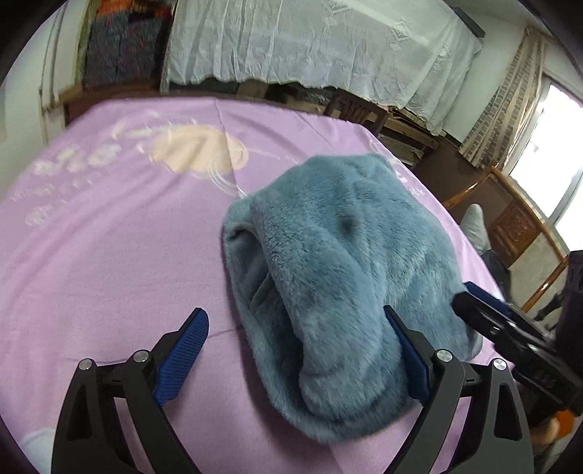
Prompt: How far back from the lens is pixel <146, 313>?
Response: 132 millimeters

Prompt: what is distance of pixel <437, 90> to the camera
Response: 1065 millimeters

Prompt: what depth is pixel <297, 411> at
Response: 81 millimeters

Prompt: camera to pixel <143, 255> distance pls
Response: 160 millimeters

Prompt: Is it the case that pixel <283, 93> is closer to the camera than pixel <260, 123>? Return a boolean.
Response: False

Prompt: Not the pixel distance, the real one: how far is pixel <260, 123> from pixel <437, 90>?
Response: 1550 millimeters

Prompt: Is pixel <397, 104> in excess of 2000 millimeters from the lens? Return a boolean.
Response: False

